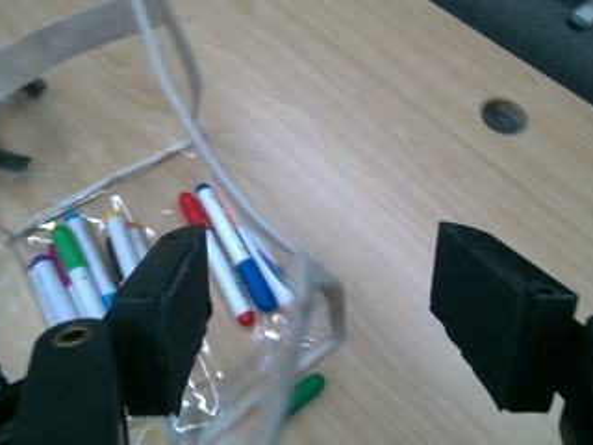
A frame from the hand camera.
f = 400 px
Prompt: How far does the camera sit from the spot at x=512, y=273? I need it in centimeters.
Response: 7.5 centimeters.

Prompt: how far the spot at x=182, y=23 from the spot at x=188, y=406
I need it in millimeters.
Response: 422 millimeters.

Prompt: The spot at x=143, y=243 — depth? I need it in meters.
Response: 0.346 meters.

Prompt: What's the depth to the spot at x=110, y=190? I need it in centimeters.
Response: 37.9 centimeters.

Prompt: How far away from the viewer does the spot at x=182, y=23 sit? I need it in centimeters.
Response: 47.9 centimeters.

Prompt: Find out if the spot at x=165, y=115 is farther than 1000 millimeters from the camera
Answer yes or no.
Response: No.

